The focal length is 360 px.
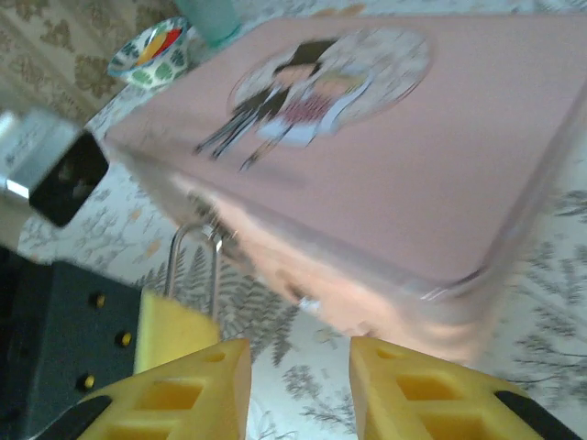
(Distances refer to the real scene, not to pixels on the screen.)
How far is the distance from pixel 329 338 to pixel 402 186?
0.386ft

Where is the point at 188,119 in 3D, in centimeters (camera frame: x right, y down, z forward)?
(-6.3, -5.9, 20.9)

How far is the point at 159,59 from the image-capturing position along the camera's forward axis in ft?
1.430

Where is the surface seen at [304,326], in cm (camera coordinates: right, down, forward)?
(0.5, 6.6, 22.2)

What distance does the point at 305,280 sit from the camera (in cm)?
15.7

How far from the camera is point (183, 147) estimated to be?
0.621 ft

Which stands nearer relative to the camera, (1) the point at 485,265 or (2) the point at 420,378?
(2) the point at 420,378

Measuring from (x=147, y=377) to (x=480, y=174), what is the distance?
117 millimetres

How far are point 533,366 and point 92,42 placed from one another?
711mm

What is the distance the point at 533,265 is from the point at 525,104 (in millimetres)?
97

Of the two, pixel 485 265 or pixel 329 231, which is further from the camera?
pixel 329 231

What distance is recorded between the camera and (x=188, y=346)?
142 mm

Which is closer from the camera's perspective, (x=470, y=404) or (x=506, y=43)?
(x=470, y=404)

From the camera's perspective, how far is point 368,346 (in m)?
0.082

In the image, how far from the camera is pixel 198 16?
48.8cm

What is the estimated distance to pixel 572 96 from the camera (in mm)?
137

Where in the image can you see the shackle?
(173, 261)

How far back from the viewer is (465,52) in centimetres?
17.6
